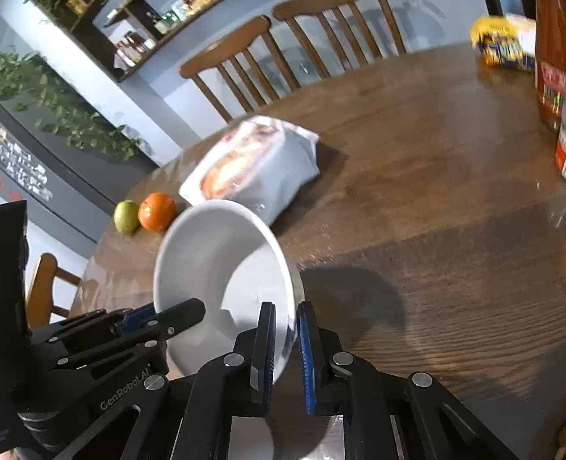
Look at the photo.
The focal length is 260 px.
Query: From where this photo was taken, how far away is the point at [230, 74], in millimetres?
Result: Roughly 983 millimetres.
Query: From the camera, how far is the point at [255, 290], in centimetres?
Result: 18.0 centimetres.
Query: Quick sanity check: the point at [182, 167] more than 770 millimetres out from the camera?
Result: No.
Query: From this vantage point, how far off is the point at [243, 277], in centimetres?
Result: Roughly 18.9 centimetres from the viewpoint.
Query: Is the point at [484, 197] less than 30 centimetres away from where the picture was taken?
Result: Yes.
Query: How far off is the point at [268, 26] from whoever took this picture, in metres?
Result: Looks like 0.745 metres.
